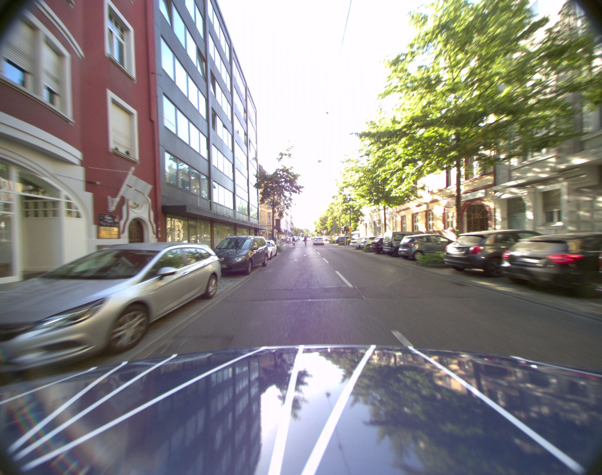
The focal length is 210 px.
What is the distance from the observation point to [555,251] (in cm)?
509

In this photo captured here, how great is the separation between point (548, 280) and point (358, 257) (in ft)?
40.1

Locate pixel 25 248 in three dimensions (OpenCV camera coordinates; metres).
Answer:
(-8.34, 0.27, 6.37)

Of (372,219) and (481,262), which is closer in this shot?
(481,262)

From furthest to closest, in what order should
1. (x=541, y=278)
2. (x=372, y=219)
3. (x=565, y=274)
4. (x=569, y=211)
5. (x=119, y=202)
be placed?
(x=372, y=219), (x=569, y=211), (x=119, y=202), (x=541, y=278), (x=565, y=274)

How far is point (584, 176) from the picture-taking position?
888 centimetres

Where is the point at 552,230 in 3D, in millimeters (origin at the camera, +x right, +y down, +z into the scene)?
(12445, -455, 10513)

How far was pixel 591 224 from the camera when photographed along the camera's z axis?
29.9 ft

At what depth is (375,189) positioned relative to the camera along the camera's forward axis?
17781 millimetres

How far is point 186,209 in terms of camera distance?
11.0m

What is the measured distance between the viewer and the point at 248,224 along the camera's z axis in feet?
75.3

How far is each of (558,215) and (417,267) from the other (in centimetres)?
744

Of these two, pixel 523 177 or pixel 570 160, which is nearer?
pixel 570 160

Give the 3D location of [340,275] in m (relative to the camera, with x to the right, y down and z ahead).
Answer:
(1.65, 1.53, 9.12)

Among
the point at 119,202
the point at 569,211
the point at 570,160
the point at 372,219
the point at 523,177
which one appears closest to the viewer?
the point at 119,202

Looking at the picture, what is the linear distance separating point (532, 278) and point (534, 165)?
10247 mm

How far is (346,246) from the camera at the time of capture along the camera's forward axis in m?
30.9

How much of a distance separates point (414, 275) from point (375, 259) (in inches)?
250

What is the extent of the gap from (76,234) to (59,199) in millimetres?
1137

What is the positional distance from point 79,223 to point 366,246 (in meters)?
20.5

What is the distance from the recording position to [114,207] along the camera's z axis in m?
8.12

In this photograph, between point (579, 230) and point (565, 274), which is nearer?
point (565, 274)

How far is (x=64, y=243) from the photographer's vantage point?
647cm
